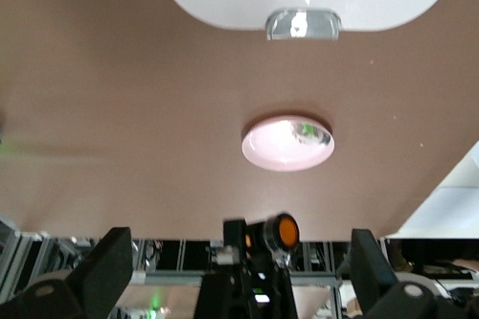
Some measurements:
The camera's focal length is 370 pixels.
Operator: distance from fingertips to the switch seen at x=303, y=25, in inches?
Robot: 8.2
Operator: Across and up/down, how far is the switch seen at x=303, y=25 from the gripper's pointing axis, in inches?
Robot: 1.7 right, 4.7 up
